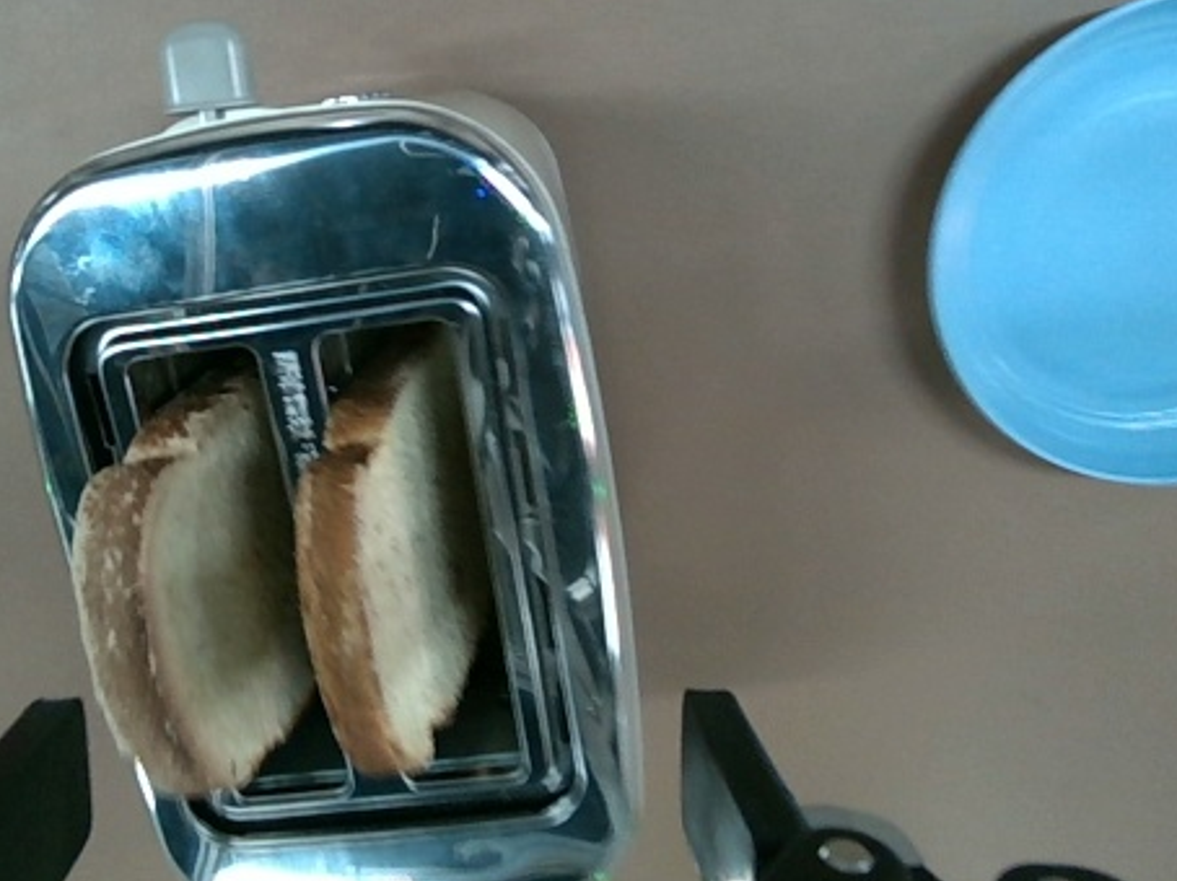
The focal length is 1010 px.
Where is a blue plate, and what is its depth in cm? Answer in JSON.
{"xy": [1105, 218], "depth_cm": 40.4}
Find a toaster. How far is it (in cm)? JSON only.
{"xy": [252, 234], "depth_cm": 25.1}
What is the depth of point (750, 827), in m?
0.113
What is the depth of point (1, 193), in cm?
44.6
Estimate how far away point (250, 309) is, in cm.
25.7
